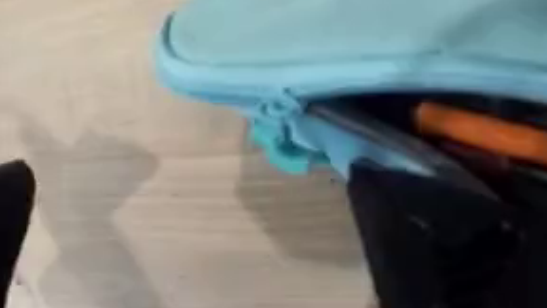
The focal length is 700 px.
- Depth estimate for the surface at (282, 221), please. Answer in millimetres.
- 311mm.
- From the camera, how far is the surface at (181, 288)? Answer in millimetres.
- 342mm.
- I'm trying to tell which is farther from the camera, the surface at (282, 132) or the surface at (21, 303).
- The surface at (21, 303).
- Calculate the distance from the surface at (181, 288) to the surface at (285, 223). Answer in millimetres.
- 69mm.
- I need the actual distance from the surface at (282, 221) to the surface at (282, 132), not the on-screen one. Answer in millimetres.
- 97mm.
